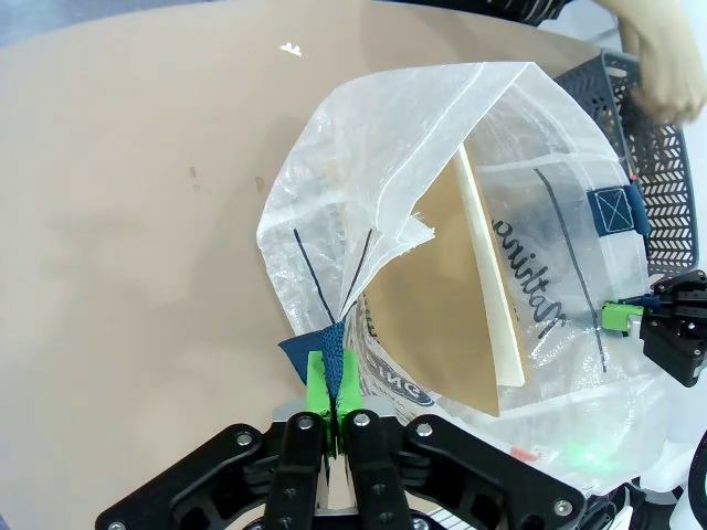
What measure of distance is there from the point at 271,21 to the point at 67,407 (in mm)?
414

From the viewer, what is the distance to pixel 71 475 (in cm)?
27.8

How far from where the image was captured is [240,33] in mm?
318

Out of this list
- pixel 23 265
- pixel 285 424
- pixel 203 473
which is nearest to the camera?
pixel 203 473

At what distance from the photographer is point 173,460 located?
0.318 meters

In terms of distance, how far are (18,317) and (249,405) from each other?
23.4cm

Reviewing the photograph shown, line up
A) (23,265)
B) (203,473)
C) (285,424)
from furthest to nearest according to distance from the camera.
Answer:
(23,265) → (285,424) → (203,473)

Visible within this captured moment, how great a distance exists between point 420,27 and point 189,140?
283mm

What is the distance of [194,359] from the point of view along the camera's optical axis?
1.064ft

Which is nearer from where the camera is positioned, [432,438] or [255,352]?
[432,438]

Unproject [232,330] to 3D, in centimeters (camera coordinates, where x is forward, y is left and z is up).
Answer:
(33.5, 11.3, -3.9)

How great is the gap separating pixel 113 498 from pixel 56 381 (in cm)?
12.5

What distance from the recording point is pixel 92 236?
28.6 centimetres

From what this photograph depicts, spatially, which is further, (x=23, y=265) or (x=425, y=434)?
(x=23, y=265)

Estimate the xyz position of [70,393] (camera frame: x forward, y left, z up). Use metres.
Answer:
(0.281, 0.261, -0.096)

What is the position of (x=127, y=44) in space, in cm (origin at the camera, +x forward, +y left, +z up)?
(27.9, 21.9, 22.6)

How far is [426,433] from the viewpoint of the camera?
106 mm

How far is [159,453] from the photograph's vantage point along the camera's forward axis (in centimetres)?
31.3

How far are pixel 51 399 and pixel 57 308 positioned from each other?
0.278 ft

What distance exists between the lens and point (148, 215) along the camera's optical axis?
304 millimetres

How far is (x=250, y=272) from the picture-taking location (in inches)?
13.34

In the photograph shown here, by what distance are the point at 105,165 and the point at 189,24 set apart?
0.156 m

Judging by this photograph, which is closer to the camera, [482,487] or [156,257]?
[482,487]
